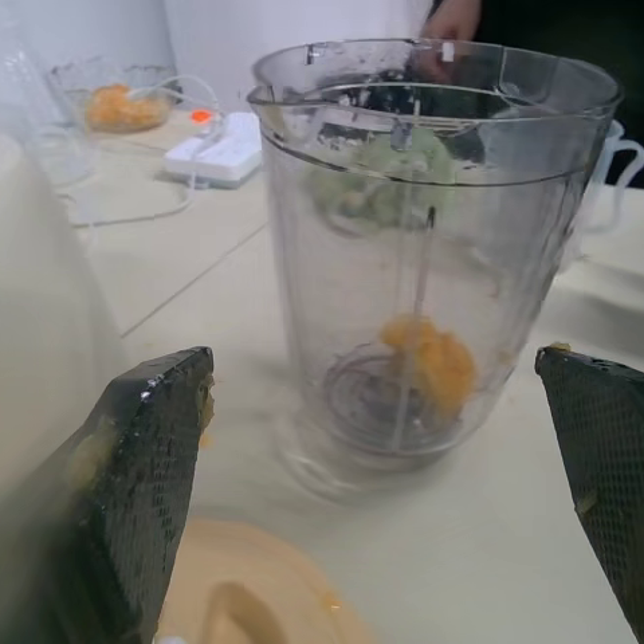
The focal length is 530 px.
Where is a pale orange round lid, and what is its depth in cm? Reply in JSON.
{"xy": [243, 586], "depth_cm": 18.9}
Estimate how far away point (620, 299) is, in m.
0.394
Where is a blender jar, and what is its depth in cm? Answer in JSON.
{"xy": [404, 328], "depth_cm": 19.9}
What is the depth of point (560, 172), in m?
0.160
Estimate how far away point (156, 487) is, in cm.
7.1
